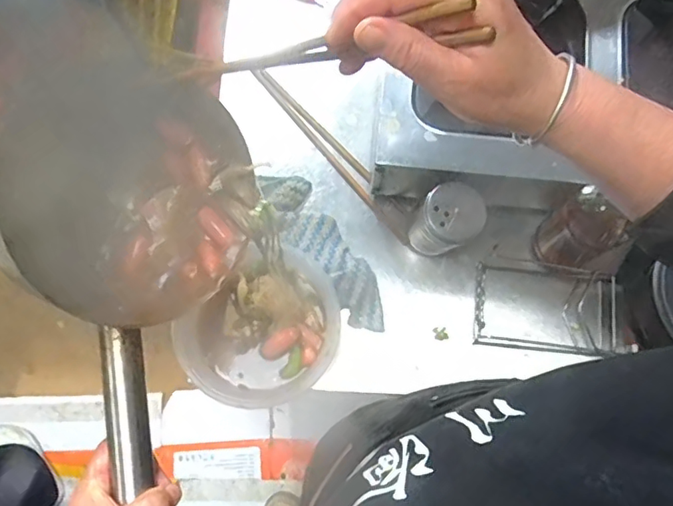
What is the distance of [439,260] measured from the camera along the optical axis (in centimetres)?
64.2

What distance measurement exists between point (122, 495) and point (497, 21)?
398 millimetres

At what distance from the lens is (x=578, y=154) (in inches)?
12.29

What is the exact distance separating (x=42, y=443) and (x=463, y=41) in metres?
1.463

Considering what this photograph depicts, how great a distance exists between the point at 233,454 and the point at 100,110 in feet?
2.899

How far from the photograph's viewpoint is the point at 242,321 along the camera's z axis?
56.9 centimetres

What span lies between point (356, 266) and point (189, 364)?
208 millimetres

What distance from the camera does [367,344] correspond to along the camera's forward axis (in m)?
0.626

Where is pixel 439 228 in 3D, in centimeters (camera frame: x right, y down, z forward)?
(10.8, -2.5, 55.5)

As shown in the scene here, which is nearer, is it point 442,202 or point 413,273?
point 442,202

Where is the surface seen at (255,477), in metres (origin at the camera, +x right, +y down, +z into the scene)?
(-0.199, 0.547, 1.301)

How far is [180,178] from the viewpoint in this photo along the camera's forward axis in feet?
1.557

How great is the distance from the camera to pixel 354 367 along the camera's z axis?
62.2cm

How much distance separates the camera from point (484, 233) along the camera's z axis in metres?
0.632

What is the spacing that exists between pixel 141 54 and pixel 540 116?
916mm

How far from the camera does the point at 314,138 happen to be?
26.70 inches

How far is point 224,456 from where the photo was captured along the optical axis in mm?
1319

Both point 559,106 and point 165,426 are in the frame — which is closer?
point 559,106

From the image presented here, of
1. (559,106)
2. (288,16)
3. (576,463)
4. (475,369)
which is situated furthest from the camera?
(288,16)

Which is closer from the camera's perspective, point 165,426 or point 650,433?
point 650,433

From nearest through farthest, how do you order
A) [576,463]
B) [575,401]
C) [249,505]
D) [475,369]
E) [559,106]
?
[576,463]
[575,401]
[559,106]
[475,369]
[249,505]

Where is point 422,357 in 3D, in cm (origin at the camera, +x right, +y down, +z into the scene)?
(10.0, 12.1, 62.1)
